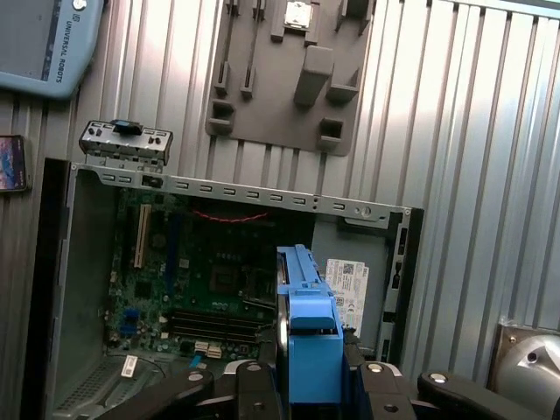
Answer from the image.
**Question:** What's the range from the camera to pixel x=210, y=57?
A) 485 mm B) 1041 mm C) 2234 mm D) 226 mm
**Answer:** A

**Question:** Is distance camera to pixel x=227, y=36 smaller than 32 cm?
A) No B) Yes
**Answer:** A

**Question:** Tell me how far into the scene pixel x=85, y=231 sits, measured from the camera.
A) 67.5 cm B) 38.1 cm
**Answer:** B

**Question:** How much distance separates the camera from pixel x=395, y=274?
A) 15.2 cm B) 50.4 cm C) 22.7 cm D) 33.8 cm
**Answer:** D

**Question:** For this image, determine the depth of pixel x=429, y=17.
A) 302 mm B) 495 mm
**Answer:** B

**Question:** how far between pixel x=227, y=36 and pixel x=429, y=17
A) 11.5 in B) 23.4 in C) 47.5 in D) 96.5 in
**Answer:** A

